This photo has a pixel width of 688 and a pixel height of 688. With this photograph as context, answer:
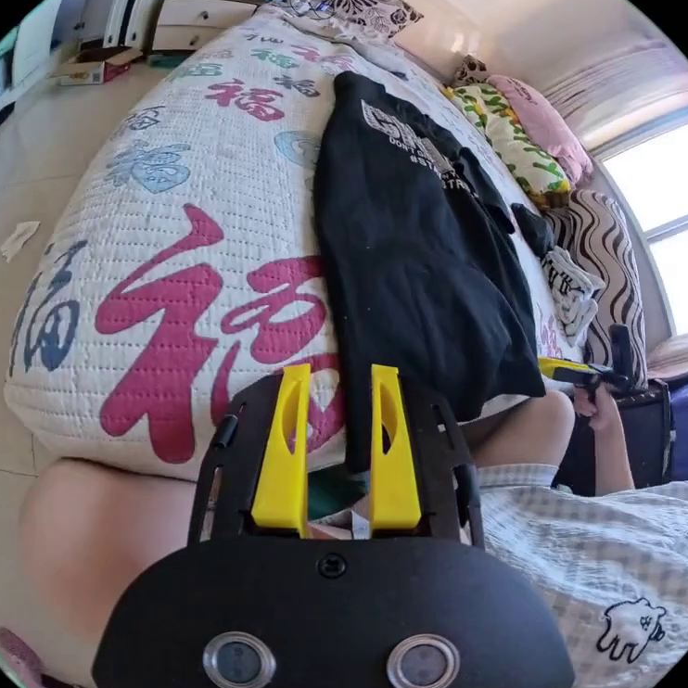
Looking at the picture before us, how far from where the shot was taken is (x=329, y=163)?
0.799 feet

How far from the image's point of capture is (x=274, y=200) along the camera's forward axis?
0.659 feet

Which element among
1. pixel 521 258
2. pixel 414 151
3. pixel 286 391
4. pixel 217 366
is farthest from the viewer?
pixel 521 258

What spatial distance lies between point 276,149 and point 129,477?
312 mm

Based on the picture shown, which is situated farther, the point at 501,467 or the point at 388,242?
the point at 501,467

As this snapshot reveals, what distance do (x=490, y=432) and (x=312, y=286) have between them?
46.4 cm

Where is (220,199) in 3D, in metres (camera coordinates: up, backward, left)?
(0.111, -0.169, 0.093)

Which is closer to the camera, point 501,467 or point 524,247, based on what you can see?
point 501,467

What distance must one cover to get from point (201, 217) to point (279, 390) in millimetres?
143

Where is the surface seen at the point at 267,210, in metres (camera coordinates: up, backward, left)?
(0.109, -0.192, 0.061)

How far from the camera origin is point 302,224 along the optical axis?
212mm

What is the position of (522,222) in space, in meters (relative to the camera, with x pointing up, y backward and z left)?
(0.352, -0.594, -0.505)

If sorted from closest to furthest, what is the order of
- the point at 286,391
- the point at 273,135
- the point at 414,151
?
the point at 286,391 < the point at 273,135 < the point at 414,151

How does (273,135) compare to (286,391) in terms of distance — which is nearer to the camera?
(286,391)

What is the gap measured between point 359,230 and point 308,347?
13.5 cm

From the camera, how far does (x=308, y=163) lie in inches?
9.71

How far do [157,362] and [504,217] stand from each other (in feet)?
1.987

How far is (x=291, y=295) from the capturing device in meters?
0.179

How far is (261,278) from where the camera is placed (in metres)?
0.168

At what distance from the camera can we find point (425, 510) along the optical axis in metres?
0.059

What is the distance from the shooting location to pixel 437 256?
29.2 centimetres

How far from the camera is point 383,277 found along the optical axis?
0.772ft

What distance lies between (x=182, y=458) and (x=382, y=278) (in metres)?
0.211
